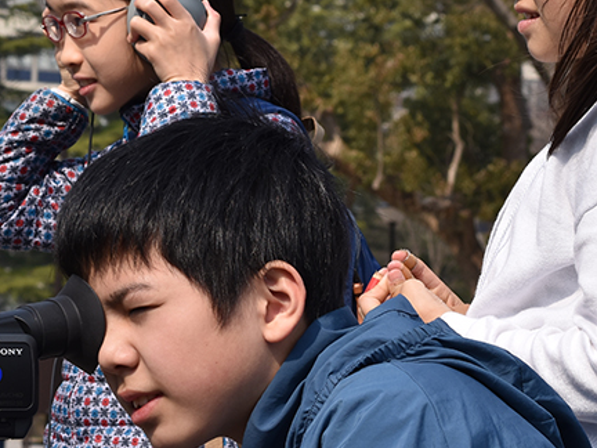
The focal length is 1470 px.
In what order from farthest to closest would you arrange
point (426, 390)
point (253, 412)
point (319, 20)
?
point (319, 20), point (253, 412), point (426, 390)

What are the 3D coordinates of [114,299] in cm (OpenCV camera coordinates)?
(-20, 8, 156)

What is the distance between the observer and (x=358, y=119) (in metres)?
17.3

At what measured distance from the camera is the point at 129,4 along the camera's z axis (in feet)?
7.78

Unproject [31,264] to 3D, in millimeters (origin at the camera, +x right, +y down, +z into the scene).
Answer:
(-6203, 949, 33744)

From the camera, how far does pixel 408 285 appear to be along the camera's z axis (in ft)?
6.28

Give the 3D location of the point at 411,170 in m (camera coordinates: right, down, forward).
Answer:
(1.27, -0.60, 16.85)

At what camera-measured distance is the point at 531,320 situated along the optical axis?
5.89 feet

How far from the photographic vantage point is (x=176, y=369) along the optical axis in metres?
1.53

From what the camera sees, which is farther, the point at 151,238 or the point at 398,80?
the point at 398,80

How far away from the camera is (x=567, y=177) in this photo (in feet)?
5.95

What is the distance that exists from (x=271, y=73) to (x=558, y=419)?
1.20 m

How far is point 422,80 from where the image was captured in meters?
17.9

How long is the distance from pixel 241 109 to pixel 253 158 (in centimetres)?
68

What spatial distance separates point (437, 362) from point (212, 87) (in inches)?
43.1

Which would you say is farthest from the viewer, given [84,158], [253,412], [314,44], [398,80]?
[314,44]

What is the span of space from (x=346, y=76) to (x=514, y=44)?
6.42 ft

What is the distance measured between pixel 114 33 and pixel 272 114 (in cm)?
30

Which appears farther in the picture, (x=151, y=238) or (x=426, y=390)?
(x=151, y=238)

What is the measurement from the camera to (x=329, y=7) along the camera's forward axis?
31445mm

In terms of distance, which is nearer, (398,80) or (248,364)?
(248,364)

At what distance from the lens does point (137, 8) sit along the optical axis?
2300mm

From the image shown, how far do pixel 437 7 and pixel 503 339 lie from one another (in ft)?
54.5
